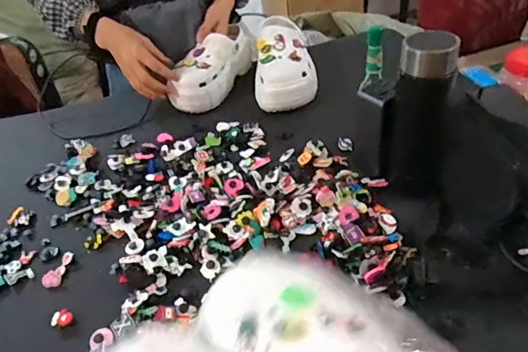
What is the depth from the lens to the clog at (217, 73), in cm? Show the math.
Opposite edges: (250, 31), (174, 107)
Physical size across the line of sight ~ 21.9 cm
Size in pixels = sqrt((250 - 174)**2 + (107 - 31)**2) = 107 px
Focal length ~ 450 px
Distance from the camera = focal length * physical size / size in pixels = 450 * 21.9 / 107 = 92.1 cm
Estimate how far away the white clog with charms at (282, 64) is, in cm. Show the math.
Opposite edges: (284, 16), (283, 111)
Physical size across the line of sight ~ 18.5 cm
Size in pixels = sqrt((284 - 283)**2 + (111 - 16)**2) = 95 px
Distance from the camera = focal length * physical size / size in pixels = 450 * 18.5 / 95 = 87.6 cm
